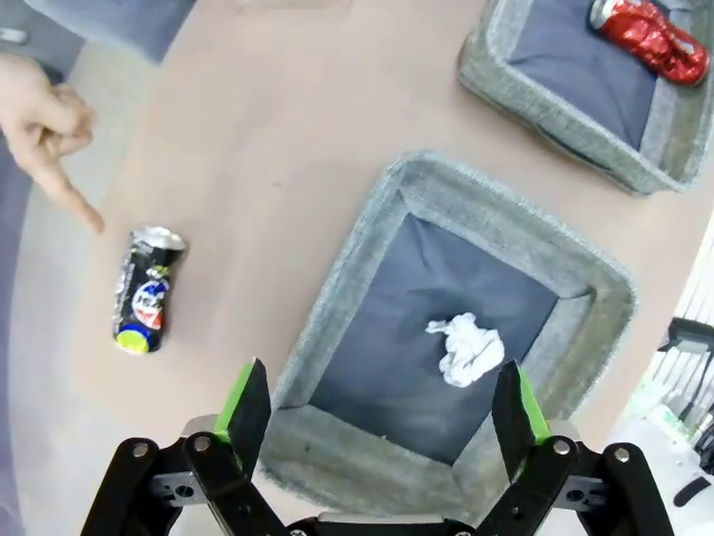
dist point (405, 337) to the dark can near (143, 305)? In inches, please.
9.3
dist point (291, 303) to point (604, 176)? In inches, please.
12.5
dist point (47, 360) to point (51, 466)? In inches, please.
25.1
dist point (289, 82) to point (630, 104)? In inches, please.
13.1
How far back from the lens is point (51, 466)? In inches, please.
56.1
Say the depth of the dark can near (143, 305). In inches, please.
12.7
